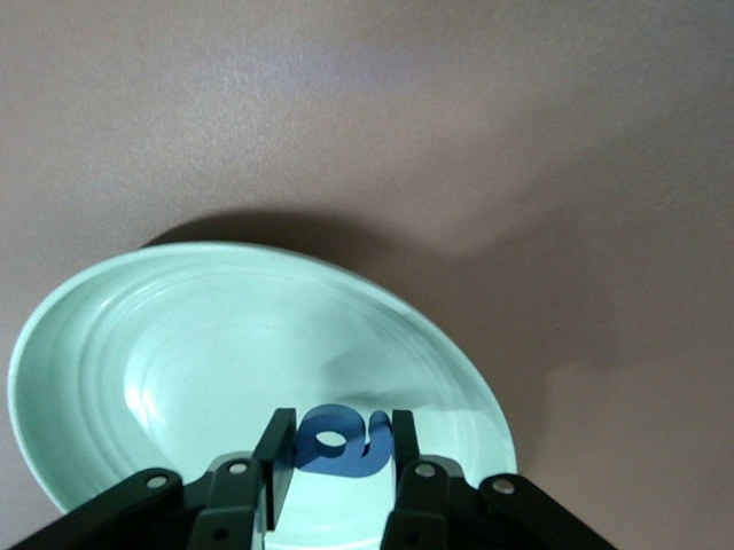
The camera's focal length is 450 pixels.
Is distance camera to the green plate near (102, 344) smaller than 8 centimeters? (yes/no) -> no
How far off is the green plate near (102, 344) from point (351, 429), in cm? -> 11.1
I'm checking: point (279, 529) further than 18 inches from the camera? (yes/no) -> no
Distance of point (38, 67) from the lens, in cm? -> 14.2
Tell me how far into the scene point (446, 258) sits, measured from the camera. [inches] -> 6.1
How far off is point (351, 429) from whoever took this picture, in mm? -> 146
